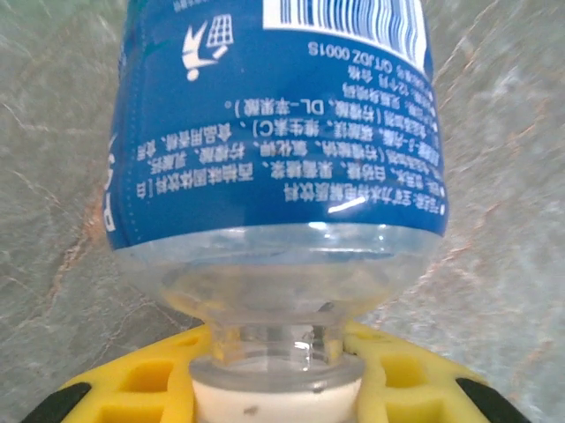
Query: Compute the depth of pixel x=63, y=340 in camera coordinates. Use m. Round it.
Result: Around 0.11 m.
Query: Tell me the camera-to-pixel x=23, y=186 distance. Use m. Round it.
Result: Roughly 0.12 m from the viewpoint.
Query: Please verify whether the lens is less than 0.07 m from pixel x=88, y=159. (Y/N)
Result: N
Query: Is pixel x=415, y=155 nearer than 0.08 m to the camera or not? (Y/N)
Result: Y
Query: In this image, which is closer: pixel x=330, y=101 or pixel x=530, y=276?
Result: Pixel x=330, y=101 is closest.
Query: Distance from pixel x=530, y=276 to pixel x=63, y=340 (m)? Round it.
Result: It comes to 0.19 m.
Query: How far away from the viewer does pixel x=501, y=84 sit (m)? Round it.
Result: 0.18 m, roughly.
